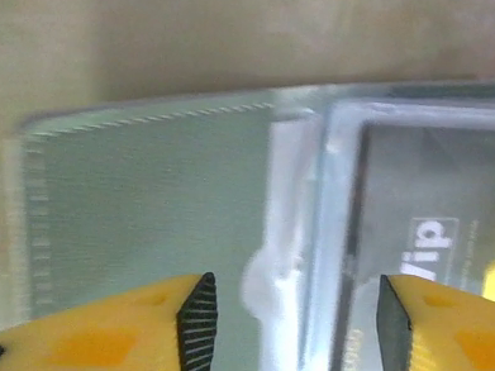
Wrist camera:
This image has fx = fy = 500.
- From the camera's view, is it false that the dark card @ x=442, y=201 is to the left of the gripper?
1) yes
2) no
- 1
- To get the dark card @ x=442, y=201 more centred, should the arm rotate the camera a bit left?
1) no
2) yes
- 1
